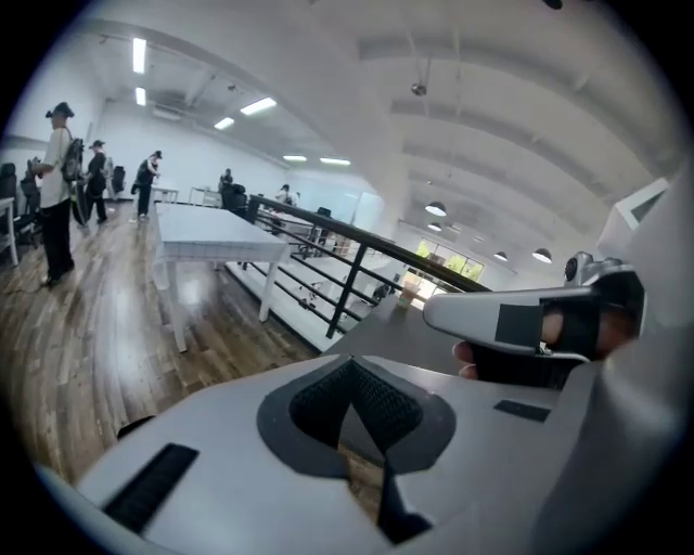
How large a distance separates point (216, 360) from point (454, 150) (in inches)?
213.50

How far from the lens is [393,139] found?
3298mm

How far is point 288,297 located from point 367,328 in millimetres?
1389

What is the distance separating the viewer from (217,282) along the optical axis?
5.092 feet

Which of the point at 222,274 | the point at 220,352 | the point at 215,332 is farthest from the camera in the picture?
the point at 222,274

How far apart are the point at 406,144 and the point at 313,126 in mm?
3088

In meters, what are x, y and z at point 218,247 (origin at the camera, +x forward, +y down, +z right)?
(0.734, -0.147, -0.697)

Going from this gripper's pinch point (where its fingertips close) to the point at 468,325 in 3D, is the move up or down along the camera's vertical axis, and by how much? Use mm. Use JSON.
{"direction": "up", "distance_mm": 28}

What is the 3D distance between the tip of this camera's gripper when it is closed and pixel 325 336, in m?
1.38

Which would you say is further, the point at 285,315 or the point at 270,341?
the point at 285,315

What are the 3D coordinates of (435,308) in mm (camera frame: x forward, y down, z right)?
(87, 19, 49)

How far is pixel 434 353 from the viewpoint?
51.9 cm

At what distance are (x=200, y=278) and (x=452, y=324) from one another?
2.23 m

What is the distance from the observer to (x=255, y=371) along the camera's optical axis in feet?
2.96

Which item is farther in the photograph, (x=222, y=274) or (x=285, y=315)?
(x=222, y=274)

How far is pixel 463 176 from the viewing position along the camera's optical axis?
3720mm

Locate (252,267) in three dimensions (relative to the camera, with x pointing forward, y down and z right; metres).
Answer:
(1.946, -0.105, -1.262)

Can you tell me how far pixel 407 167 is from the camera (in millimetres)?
4670

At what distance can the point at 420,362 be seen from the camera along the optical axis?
0.45m

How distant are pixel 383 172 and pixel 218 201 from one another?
3.90 m

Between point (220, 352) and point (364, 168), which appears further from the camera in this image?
point (364, 168)

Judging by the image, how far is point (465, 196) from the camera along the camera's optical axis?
179.69 inches

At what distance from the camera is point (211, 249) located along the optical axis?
70.7 centimetres

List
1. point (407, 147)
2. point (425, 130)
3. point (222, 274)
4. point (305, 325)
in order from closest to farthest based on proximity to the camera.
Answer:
point (305, 325)
point (222, 274)
point (425, 130)
point (407, 147)

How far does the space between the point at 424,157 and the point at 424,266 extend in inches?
186.07

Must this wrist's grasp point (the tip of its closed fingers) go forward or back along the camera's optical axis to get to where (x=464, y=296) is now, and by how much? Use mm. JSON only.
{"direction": "back", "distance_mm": 34}

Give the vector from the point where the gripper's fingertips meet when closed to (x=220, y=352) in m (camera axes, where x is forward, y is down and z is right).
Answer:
(0.786, 0.479, -0.892)
